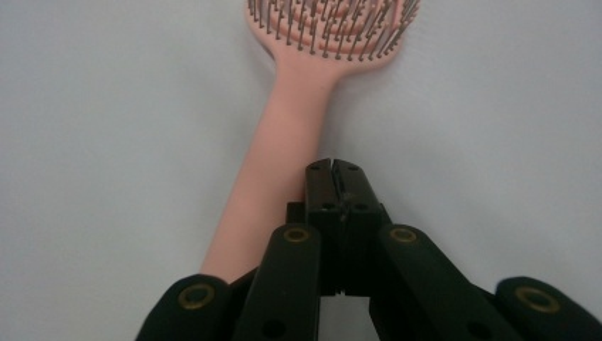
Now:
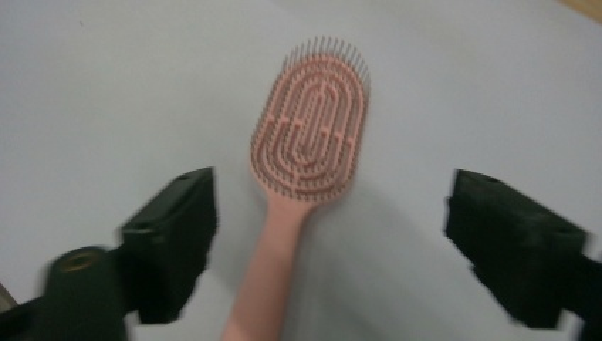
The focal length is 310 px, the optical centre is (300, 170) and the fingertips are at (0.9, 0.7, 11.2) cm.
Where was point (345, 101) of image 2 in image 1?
out of view
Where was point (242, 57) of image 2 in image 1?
out of view
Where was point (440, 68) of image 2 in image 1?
out of view
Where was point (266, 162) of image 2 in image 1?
[271, 8]
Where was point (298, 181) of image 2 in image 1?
[323, 33]
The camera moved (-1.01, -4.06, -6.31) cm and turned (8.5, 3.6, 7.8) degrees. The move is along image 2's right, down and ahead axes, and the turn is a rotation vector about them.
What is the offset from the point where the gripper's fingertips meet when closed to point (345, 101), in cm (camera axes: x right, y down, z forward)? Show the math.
In image 1: out of view, so can't triangulate
Depth by eye ≈ 23.5 cm
Right of the camera = (x - centre x) * depth / focal length = (345 - 300) * 23.5 / 310 = 3.4 cm
Down from the camera = (y - centre y) * depth / focal length = (101 - 170) * 23.5 / 310 = -5.2 cm
Offset = (right, down, depth) - fingertips = (3.4, -5.2, 23.5) - (0.9, 0.7, 11.2) = (2.5, -5.9, 12.3) cm
Would the fingertips close on that exact spot? no
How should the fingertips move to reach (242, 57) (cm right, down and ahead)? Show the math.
In image 1: out of view, so can't triangulate
Depth by eye ≈ 24.9 cm
Right of the camera = (x - centre x) * depth / focal length = (242 - 300) * 24.9 / 310 = -4.7 cm
Down from the camera = (y - centre y) * depth / focal length = (57 - 170) * 24.9 / 310 = -9.1 cm
Offset = (right, down, depth) - fingertips = (-4.7, -9.1, 24.9) - (0.9, 0.7, 11.2) = (-5.6, -9.8, 13.7) cm
Would the fingertips close on that exact spot? no
